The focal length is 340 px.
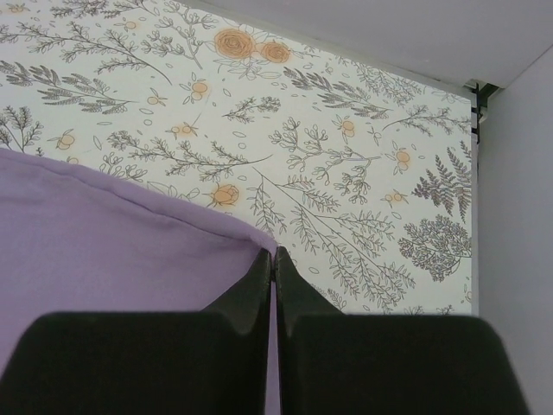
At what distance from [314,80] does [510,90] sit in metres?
0.221

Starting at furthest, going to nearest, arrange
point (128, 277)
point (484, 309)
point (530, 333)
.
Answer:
point (484, 309)
point (530, 333)
point (128, 277)

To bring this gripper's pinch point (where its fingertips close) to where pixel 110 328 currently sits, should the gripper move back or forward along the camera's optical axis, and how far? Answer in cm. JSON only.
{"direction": "back", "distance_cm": 11.6}

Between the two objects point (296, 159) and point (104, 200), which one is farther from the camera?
point (296, 159)

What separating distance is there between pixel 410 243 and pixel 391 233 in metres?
0.018

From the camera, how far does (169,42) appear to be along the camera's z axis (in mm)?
313

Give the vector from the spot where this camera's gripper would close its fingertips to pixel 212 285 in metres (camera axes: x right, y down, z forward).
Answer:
(-0.044, 0.033, 0.089)

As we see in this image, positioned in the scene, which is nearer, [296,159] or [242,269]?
[242,269]

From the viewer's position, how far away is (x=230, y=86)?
305mm

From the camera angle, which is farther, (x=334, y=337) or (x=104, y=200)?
(x=104, y=200)

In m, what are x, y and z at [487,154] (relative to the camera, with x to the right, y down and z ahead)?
(0.224, -0.060, 0.356)

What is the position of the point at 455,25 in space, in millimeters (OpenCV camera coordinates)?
(175, -182, 329)

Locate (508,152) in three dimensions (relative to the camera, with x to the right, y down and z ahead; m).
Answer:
(0.230, -0.058, 0.334)

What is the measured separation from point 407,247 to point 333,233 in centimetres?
6.3

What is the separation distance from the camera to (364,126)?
1.036 ft

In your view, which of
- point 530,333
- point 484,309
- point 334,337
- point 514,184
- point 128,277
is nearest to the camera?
point 334,337

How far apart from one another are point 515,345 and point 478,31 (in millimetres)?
289

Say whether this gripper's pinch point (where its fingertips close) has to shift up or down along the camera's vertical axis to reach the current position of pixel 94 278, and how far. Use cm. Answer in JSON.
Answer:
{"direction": "down", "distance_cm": 2.6}

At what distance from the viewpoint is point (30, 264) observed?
220 mm

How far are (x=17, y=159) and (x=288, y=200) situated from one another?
0.199 m

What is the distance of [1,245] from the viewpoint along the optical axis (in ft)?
0.721

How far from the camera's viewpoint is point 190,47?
315 mm

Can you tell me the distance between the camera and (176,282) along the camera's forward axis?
0.768 ft

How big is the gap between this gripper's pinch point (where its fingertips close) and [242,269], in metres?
0.099

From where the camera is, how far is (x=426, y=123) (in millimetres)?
332

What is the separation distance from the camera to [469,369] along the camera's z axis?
0.099 ft

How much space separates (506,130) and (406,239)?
0.606ft
